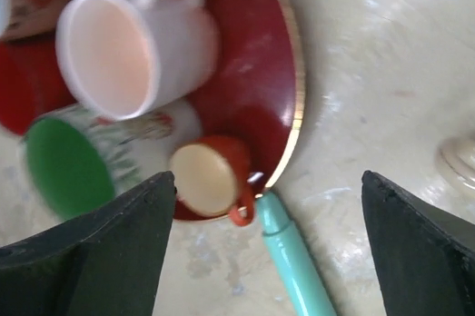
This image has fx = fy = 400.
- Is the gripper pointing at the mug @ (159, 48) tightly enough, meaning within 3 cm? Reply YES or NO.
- NO.
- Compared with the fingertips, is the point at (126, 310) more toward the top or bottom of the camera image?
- Bottom.
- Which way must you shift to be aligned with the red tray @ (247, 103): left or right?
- Left.
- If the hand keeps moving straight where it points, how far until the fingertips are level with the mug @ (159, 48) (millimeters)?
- 131 mm.
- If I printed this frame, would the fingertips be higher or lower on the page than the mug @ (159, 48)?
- Lower.
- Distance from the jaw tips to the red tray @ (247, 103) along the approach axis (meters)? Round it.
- 0.17 m.
